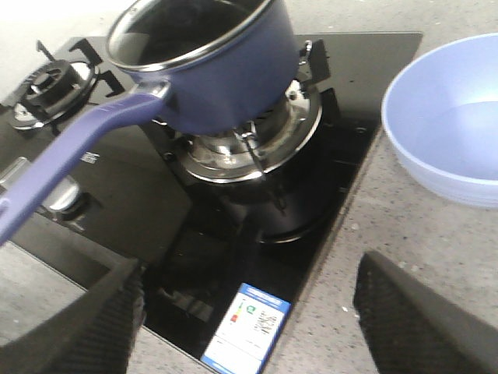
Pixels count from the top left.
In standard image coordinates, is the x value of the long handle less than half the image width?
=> yes
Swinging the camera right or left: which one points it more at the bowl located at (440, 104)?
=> right
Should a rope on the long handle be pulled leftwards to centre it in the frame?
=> no
